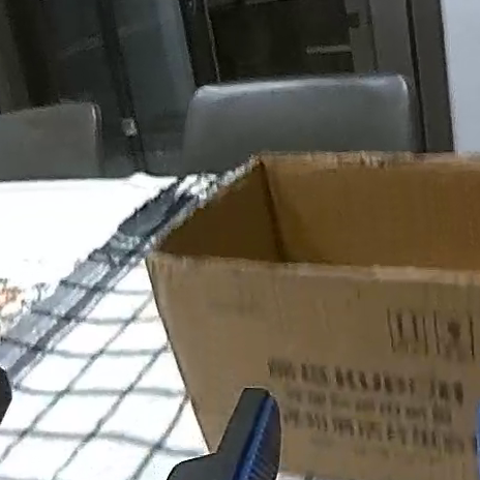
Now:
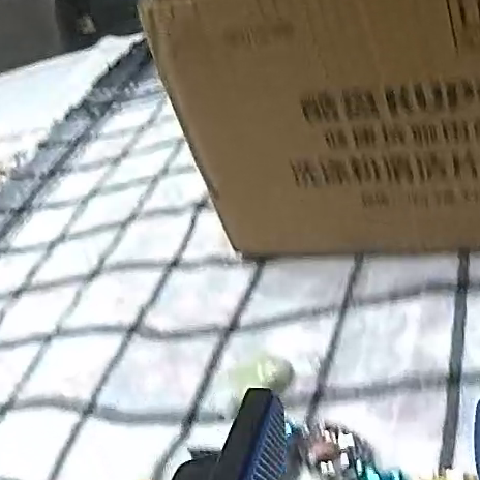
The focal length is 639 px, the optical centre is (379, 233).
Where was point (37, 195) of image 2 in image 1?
[52, 337]
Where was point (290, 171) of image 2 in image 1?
hidden
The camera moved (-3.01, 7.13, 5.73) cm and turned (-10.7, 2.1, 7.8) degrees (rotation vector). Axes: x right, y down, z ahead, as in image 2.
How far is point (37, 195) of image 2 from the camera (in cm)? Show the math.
Same point in image 1: (52, 337)
Lens distortion: too large to triangulate
Depth ≈ 48.2 cm
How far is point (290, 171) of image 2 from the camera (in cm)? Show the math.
Same point in image 1: hidden, so can't triangulate
Depth ≈ 29.7 cm
